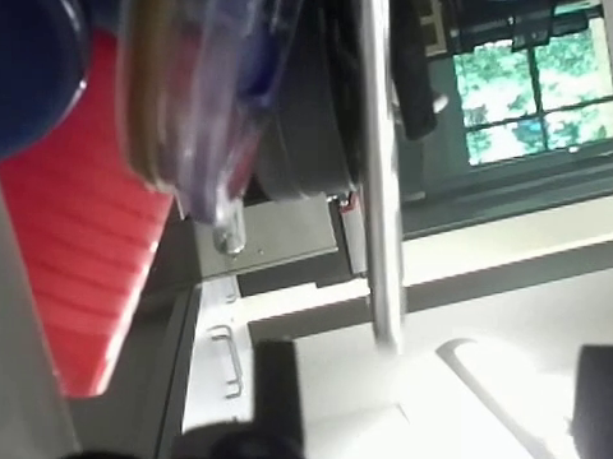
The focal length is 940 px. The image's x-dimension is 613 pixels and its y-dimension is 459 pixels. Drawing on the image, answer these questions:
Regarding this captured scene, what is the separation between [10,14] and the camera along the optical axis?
0.533 ft

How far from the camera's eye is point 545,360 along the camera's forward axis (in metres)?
4.75

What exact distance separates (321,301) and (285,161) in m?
4.59

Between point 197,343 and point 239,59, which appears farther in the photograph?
point 197,343

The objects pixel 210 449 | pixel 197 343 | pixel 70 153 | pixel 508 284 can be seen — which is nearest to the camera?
pixel 210 449

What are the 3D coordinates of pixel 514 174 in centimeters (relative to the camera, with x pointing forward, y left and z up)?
(526.4, -114.6, 30.4)

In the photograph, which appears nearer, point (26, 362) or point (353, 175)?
point (26, 362)

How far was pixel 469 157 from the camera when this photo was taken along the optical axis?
5.25 metres

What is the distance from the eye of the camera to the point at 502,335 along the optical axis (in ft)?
15.53

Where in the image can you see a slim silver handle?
(382, 170)

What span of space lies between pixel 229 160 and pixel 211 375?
3.648 feet

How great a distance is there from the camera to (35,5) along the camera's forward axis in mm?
162

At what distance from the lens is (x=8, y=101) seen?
175 millimetres

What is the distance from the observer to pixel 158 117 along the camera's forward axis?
162 mm

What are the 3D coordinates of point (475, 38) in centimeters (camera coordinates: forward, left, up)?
(515.1, -90.6, 102.2)

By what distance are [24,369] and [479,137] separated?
5223 millimetres

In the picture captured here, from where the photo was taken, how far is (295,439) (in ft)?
0.43

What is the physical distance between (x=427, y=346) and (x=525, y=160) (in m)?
1.24
